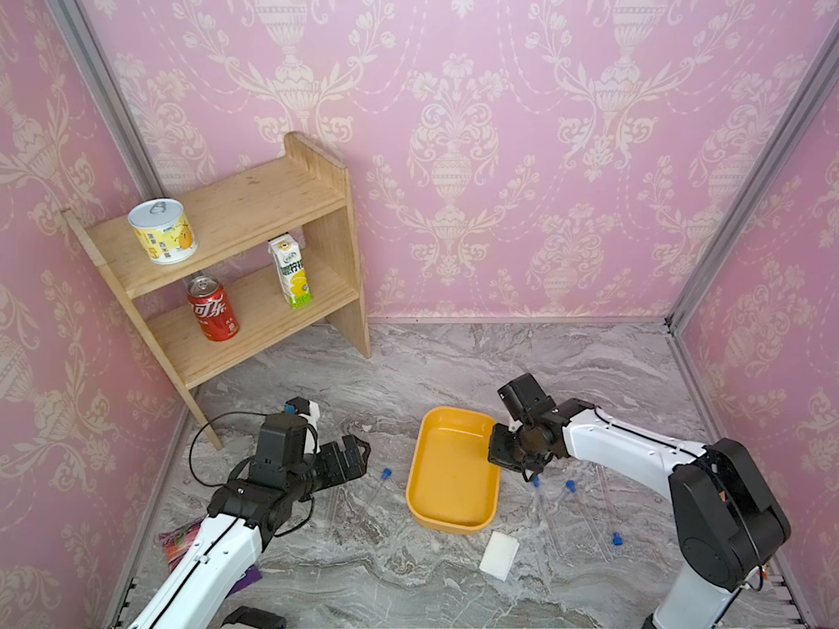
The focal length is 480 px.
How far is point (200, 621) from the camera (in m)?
0.471
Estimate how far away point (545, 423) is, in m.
0.686
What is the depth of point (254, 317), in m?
0.954
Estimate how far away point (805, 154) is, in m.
0.871
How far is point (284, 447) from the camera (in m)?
0.617
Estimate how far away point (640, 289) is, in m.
1.199
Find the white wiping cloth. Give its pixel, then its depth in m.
(501, 551), 0.863 m
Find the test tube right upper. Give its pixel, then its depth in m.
(571, 485), 0.952 m
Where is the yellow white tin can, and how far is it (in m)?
(163, 227), 0.672 m
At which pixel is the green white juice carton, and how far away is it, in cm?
(286, 251), 86.7 cm
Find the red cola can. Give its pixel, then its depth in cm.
(208, 297), 82.1 cm
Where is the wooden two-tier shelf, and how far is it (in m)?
(209, 274), 1.156 m
